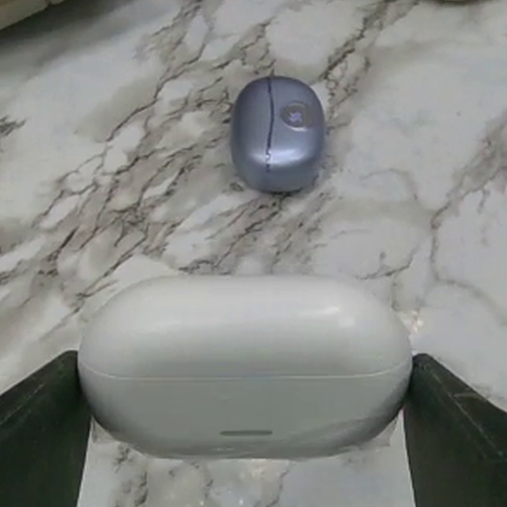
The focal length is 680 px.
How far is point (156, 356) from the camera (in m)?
0.126
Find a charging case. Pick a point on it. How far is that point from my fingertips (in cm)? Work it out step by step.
Where the fingertips would meet: at (248, 372), depth: about 14.9 cm
Charging case: at (280, 135), depth: about 32.3 cm
Ahead = object depth - fingertip depth = 32.3 - 14.9 = 17.4 cm
Right of the fingertips: about 0.8 cm
Down from the fingertips: about -9.1 cm
Total distance = sqrt(ahead^2 + right^2 + down^2) = sqrt(17.4^2 + 0.8^2 + (-9.1)^2) = 19.7 cm
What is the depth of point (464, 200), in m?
0.347
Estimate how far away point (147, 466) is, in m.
0.274
